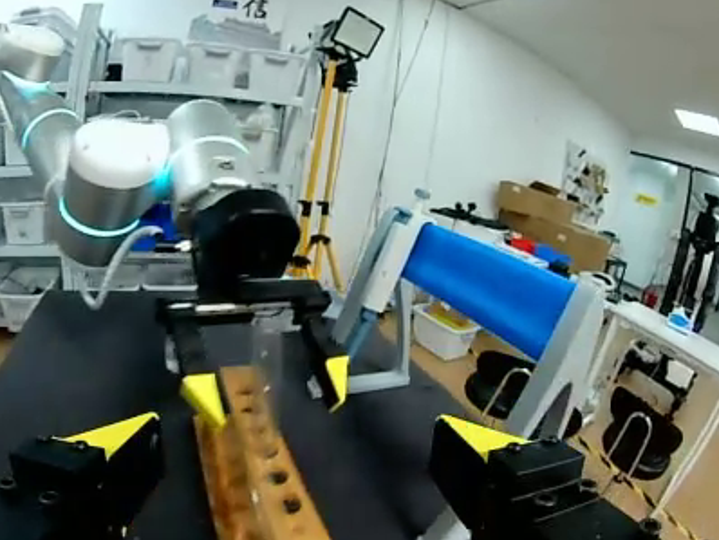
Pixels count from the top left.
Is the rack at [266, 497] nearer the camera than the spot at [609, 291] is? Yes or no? yes
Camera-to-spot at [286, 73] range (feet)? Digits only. 5.7
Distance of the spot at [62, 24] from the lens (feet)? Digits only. 3.9
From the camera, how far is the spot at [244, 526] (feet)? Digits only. 0.9
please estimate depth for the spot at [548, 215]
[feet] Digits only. 10.9
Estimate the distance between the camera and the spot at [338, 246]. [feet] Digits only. 9.2
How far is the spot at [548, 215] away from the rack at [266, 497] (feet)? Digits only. 12.1
